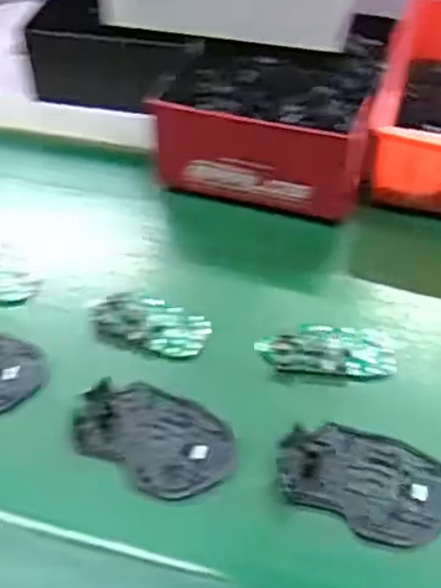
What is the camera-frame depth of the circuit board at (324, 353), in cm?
57.0
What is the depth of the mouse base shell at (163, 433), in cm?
52.3
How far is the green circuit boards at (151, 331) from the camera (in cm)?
59.1
